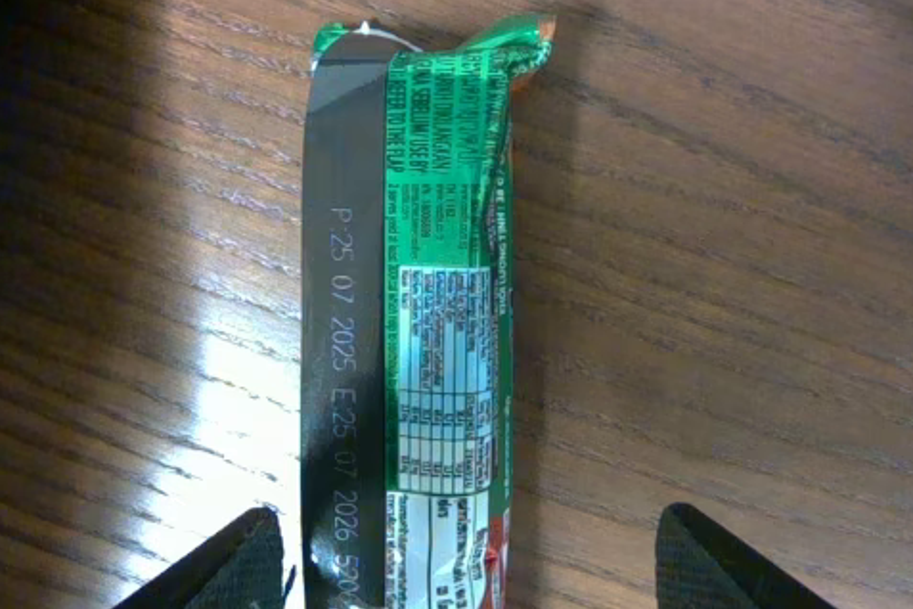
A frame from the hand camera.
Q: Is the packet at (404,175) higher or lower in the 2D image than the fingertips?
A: higher
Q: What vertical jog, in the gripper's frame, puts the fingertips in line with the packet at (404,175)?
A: up by 0.054 m
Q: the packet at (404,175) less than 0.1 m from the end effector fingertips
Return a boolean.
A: true
